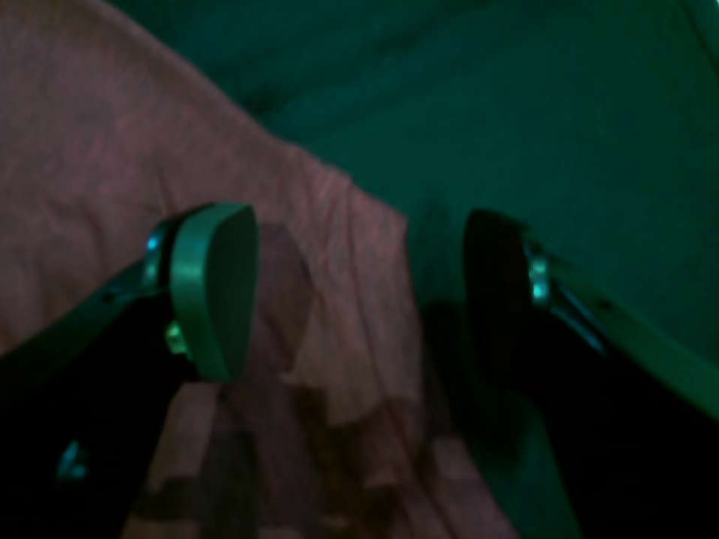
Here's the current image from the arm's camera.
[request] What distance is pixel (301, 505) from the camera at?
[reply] 127 millimeters
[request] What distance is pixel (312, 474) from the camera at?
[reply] 127 millimeters
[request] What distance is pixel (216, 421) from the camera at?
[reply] 130 millimeters
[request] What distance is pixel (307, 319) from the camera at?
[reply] 131 millimeters
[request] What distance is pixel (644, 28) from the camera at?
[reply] 135 millimeters
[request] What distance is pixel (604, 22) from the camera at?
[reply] 135 millimeters
